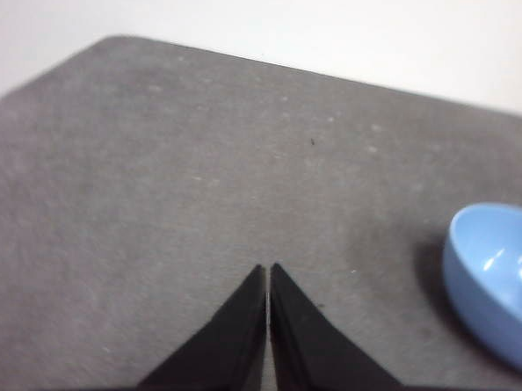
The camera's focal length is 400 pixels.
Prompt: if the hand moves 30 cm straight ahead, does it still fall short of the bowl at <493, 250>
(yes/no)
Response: no

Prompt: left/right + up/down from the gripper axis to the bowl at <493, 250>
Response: The gripper should go 17.6 cm right and 9.2 cm down.

